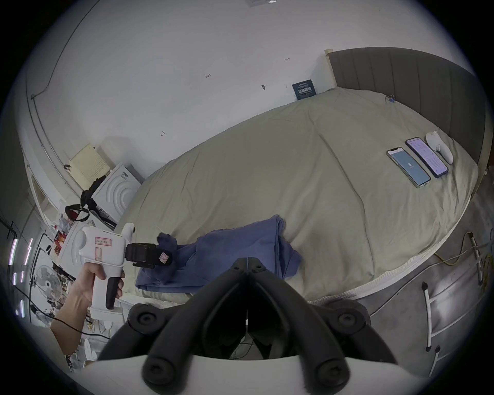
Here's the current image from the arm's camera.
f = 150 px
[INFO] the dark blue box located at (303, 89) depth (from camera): 93.3 cm
